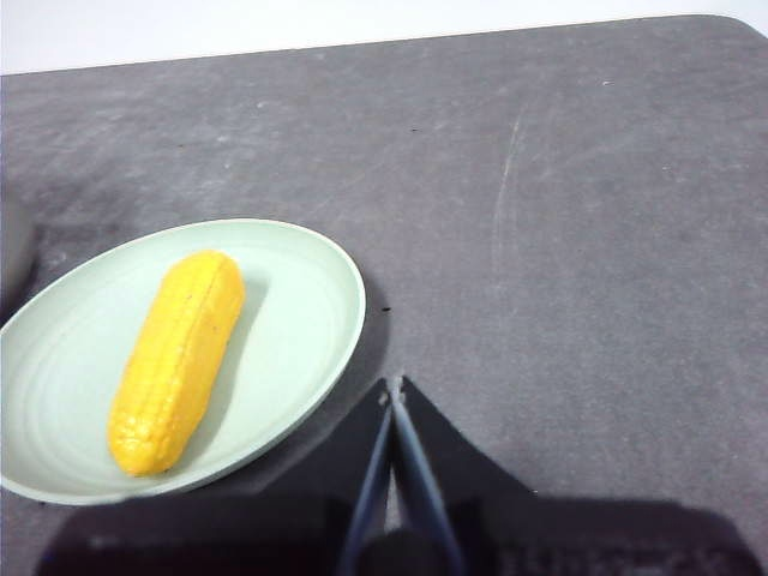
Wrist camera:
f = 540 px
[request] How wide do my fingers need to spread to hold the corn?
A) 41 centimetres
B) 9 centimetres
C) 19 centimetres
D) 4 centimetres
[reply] D) 4 centimetres
